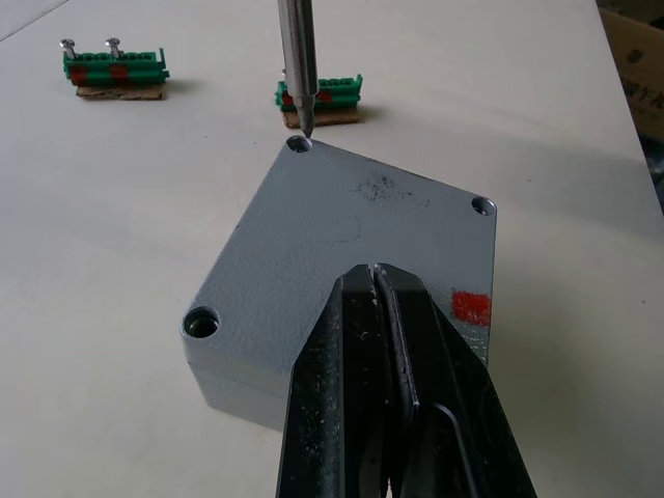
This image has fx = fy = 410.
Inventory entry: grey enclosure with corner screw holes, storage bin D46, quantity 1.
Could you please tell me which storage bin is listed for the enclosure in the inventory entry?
Storage bin D46
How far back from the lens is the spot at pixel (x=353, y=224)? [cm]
approx. 11.7 cm
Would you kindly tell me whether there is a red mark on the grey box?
Yes, there is a red mark on the grey box.
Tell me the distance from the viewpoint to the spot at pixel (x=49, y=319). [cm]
approx. 14.2 cm
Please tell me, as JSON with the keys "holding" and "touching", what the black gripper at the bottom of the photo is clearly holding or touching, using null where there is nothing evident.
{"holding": null, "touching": null}
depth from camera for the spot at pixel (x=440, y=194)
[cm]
approx. 13.0 cm
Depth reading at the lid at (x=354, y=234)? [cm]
approx. 11.5 cm
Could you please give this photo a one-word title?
Workbench
